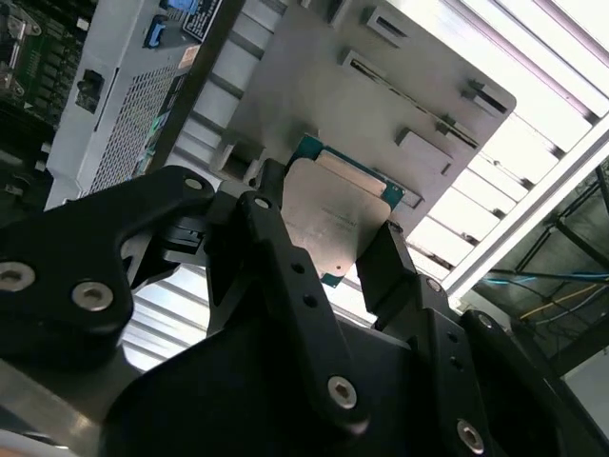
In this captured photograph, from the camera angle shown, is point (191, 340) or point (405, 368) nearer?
point (405, 368)

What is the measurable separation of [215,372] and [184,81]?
309 mm

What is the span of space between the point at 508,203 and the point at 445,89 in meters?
0.144

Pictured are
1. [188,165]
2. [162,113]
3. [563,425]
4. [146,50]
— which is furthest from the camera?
[188,165]

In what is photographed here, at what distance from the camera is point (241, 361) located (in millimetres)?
68

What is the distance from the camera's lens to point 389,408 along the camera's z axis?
0.071 metres

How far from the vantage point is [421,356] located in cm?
8.7

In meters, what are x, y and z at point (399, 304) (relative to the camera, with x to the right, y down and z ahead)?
(0.030, 0.024, 0.119)

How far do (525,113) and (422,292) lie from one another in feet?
1.054

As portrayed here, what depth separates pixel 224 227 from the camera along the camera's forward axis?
0.345 feet

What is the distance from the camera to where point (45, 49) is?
31.0cm

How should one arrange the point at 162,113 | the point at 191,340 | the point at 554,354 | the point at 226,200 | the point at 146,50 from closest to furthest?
the point at 226,200
the point at 146,50
the point at 162,113
the point at 191,340
the point at 554,354

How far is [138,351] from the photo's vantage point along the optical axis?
0.493m

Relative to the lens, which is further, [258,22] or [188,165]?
[188,165]

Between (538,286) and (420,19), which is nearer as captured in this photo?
(420,19)

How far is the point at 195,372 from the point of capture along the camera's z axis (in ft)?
0.204

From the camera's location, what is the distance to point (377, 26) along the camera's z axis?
0.955 ft

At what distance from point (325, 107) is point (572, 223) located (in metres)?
1.350

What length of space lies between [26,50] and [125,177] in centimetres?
13.5

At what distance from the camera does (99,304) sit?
61 millimetres

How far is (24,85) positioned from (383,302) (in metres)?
0.362

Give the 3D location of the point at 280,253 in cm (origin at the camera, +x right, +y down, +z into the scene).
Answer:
(-0.5, 0.6, 8.9)

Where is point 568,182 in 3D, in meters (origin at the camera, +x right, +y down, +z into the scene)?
(0.271, -0.045, 0.380)
